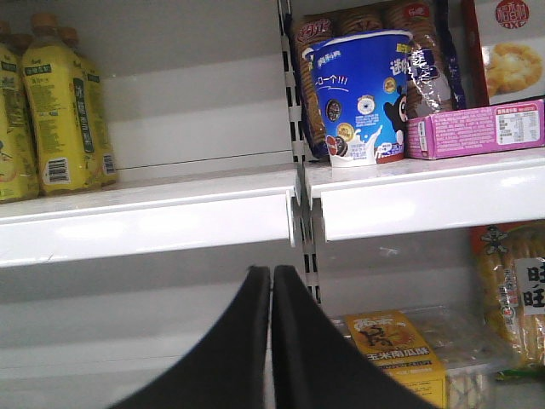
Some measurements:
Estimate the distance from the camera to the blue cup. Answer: ~35.8 centimeters
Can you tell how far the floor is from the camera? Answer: I can't see the floor here.
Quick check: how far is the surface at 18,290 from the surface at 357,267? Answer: ~53.0 centimeters
